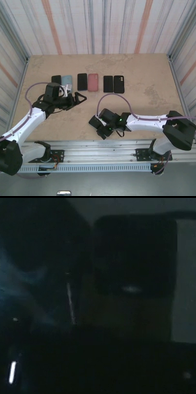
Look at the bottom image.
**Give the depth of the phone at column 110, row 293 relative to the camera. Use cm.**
The phone at column 110, row 293 sits about 11 cm away.

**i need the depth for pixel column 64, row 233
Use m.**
It's about 0.10 m away.

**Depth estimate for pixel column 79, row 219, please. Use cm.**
Looks like 10 cm.

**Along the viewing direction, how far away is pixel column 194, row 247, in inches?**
Somewhere near 4 in.

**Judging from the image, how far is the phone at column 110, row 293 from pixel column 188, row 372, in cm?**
3 cm or so.

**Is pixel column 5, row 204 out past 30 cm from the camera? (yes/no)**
No.

